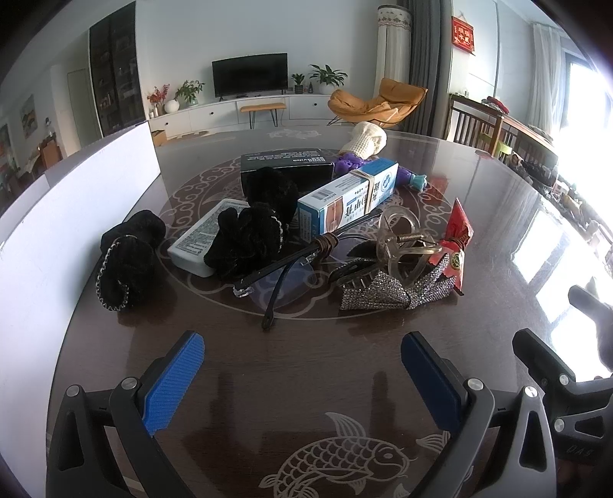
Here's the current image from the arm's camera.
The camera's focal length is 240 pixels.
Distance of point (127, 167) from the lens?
9.7 inches.

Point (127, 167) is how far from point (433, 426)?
16.7 inches.

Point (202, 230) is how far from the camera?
7.8 inches.

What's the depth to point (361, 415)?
4.3 inches.

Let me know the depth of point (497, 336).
5.3 inches.

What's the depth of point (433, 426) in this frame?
3.9 inches.

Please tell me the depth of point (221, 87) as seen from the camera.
83.8 inches.

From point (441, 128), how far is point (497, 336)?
106.3 inches.

